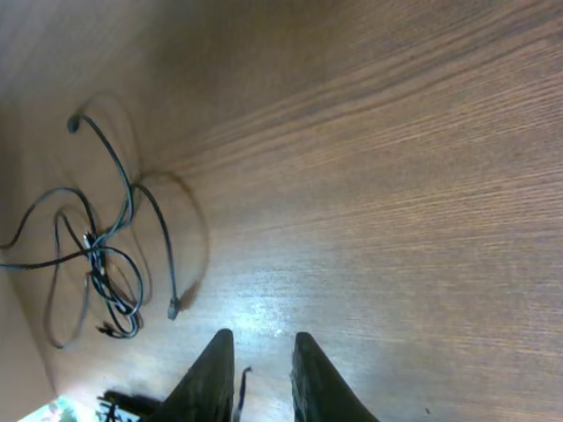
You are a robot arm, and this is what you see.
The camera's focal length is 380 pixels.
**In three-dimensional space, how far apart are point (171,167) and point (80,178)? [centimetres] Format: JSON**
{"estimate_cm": 23.2}

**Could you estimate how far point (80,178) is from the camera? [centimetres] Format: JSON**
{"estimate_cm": 56.7}

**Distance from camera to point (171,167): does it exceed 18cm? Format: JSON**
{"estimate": true}

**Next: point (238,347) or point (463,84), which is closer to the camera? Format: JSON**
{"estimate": "point (463,84)"}

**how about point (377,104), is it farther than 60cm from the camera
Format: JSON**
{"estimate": false}

